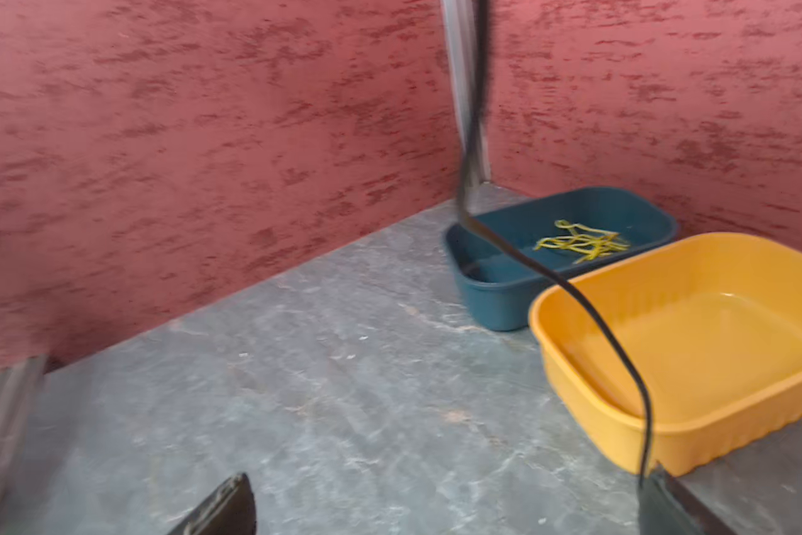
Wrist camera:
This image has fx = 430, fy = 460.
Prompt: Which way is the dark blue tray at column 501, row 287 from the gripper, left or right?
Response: right

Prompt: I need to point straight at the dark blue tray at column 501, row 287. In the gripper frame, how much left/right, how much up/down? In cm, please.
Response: right 6.1 and down 12.0

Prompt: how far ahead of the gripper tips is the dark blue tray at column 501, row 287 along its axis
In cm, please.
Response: 28.8

